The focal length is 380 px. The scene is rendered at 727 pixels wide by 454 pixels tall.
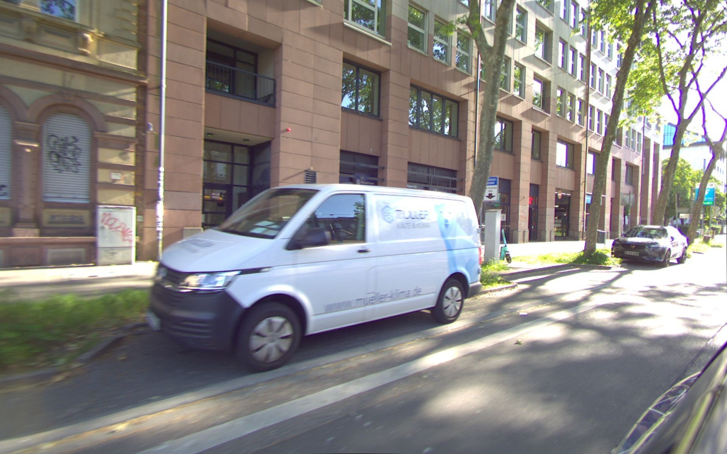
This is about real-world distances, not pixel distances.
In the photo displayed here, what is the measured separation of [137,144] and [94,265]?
3.24 metres

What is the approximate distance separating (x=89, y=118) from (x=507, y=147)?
21.6 m

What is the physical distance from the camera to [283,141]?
1273cm

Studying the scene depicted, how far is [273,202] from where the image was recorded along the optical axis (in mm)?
4344

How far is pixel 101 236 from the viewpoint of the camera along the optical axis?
30.0 ft

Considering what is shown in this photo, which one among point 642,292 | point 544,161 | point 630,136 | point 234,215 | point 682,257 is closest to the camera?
point 234,215

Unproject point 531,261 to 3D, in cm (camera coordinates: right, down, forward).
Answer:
(585, 128, 1273)

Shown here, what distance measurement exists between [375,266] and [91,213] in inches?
338

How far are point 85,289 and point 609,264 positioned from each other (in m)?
14.6

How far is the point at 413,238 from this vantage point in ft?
16.6

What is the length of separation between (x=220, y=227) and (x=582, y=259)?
1318cm

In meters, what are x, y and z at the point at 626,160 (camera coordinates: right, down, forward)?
(24.89, -5.51, 34.96)

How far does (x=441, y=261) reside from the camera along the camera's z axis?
539cm

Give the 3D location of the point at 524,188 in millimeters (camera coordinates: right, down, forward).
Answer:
(10268, -2048, 23239)

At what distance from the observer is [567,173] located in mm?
27950

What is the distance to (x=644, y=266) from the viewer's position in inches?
534

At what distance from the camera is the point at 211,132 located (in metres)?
12.6

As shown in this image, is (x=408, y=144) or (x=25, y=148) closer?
(x=25, y=148)

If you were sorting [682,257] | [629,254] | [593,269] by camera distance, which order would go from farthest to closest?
[682,257] → [629,254] → [593,269]

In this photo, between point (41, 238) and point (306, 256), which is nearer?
point (306, 256)

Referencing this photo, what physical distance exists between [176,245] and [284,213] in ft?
4.04

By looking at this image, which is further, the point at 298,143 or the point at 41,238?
the point at 298,143

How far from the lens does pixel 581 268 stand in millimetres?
12270
